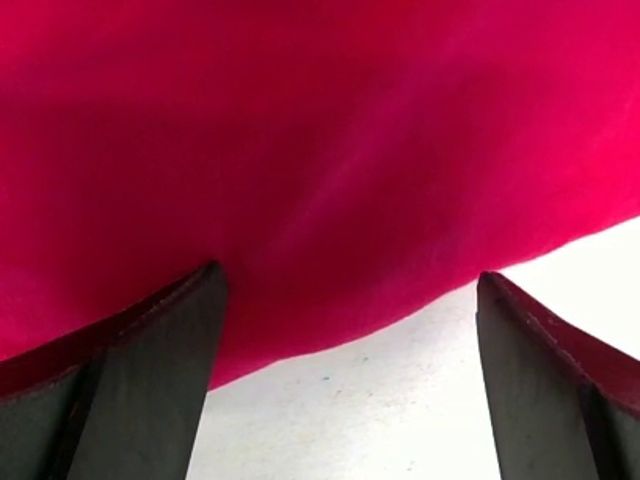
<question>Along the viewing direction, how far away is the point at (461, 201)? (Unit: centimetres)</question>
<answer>Around 16.7 cm.</answer>
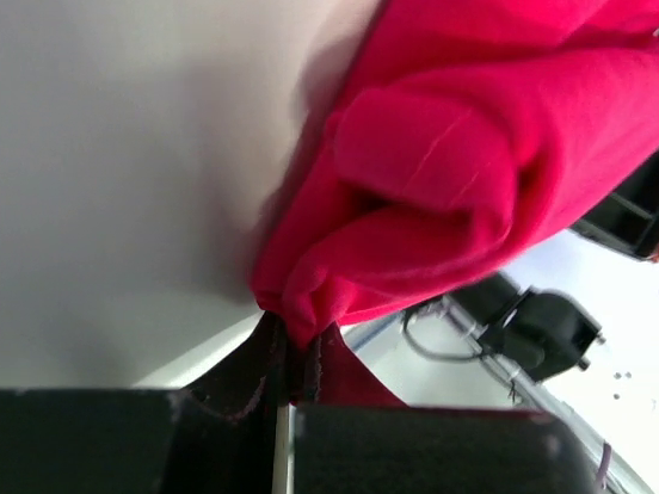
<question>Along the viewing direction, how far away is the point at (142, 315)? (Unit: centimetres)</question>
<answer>Around 9.9 cm.</answer>
